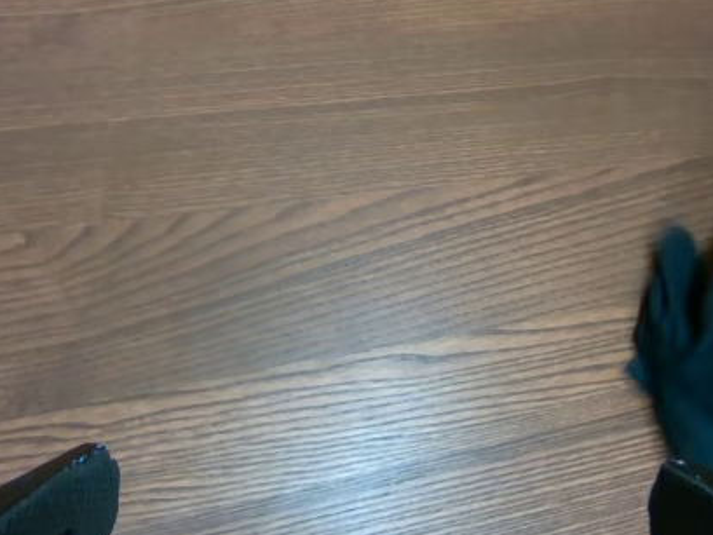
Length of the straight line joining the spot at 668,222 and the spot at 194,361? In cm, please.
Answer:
Approx. 37.2 cm.
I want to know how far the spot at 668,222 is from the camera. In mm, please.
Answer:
Approx. 441 mm.
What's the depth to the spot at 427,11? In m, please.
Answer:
Approx. 0.529 m.
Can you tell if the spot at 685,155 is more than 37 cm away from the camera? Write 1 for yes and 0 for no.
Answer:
1
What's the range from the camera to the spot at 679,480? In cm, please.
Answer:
Approx. 8.5 cm.
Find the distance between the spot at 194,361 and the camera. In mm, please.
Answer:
Approx. 344 mm.
